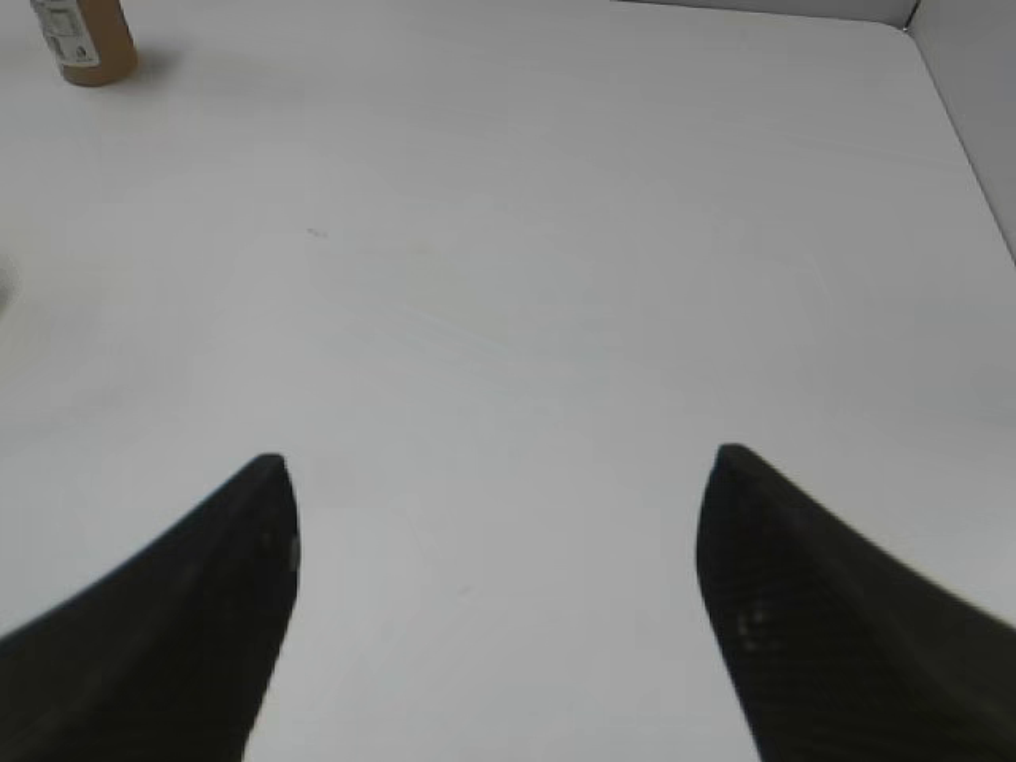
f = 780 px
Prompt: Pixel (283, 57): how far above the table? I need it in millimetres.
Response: About 0mm

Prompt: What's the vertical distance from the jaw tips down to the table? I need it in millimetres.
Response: About 205mm

